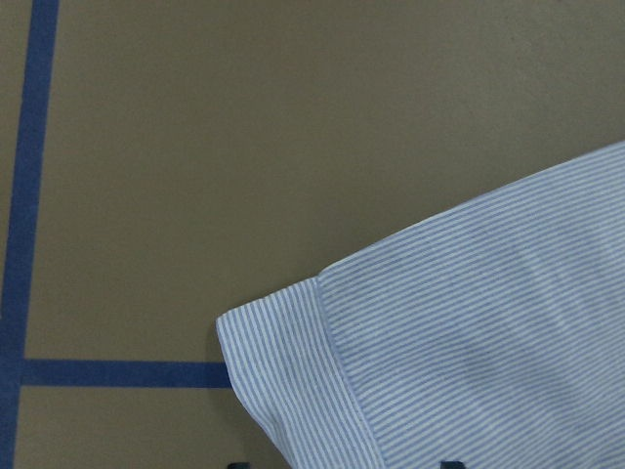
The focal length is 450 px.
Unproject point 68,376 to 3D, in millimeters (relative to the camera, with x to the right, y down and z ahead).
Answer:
(-93, 53, 172)

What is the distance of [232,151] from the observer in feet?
0.619

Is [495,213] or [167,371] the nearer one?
[167,371]

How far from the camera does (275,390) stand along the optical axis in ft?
0.572

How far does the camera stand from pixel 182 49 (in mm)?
189

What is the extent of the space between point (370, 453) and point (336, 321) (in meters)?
0.053

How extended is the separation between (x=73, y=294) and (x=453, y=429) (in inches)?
6.34

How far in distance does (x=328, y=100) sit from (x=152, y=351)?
127 millimetres

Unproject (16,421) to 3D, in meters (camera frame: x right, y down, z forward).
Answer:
(-0.110, 0.069, 0.168)

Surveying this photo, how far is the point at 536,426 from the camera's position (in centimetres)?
19.6

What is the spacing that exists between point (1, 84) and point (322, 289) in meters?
0.150

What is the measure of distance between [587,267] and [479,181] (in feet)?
0.209

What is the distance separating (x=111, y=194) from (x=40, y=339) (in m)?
0.061

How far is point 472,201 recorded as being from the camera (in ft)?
0.662

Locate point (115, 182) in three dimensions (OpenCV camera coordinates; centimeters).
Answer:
(-7.8, -2.2, 18.0)

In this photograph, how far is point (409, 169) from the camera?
0.201 m

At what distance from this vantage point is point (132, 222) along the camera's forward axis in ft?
0.591

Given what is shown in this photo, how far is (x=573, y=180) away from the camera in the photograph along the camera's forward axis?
0.212 metres

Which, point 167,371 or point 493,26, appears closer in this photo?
point 167,371

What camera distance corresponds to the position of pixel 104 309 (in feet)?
0.577
